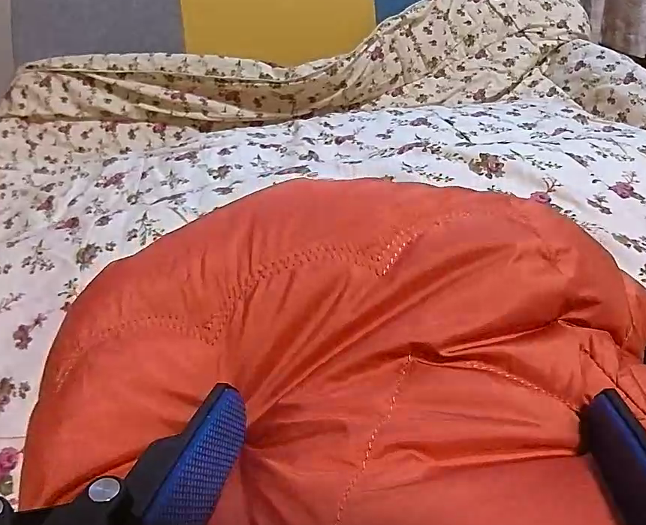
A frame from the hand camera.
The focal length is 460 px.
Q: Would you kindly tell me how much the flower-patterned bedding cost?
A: I'm sorry, but I can't tell its price from the photo.
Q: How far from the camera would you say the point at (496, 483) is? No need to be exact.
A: 85 millimetres.
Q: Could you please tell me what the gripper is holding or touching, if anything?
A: A puffy orange quilted item
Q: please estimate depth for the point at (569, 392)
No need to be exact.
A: 106 millimetres.
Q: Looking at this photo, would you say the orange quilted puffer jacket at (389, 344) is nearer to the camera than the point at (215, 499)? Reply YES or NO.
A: NO.
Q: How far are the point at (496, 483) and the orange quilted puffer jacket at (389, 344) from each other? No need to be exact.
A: 45 millimetres.
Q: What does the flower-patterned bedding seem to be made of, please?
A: Soft woven fabric
